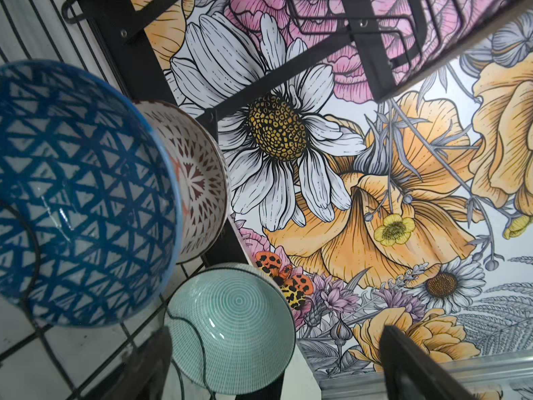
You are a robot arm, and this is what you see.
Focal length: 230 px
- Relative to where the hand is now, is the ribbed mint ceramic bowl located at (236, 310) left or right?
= left
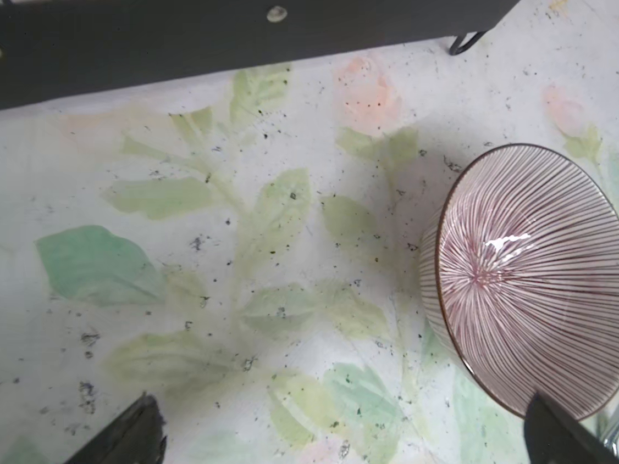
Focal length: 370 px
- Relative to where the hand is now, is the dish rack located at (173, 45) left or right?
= left
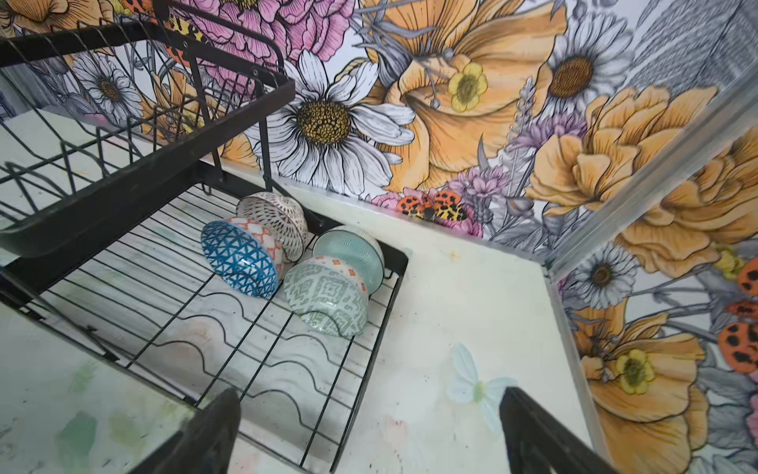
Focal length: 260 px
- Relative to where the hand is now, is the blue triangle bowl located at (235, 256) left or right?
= left
